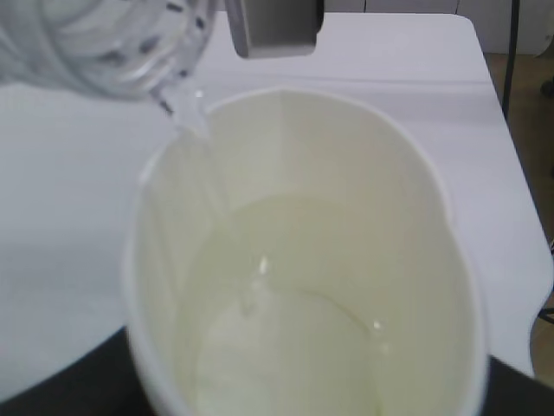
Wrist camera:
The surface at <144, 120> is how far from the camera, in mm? Roughly 365 millimeters from the viewpoint.
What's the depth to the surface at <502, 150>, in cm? It's roughly 30.7 centimeters from the lens.
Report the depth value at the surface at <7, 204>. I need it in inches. 11.4 inches.
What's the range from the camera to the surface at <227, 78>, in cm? Roughly 41.6 centimeters.
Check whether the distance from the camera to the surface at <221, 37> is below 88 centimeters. yes
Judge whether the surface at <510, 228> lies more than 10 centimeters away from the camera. yes
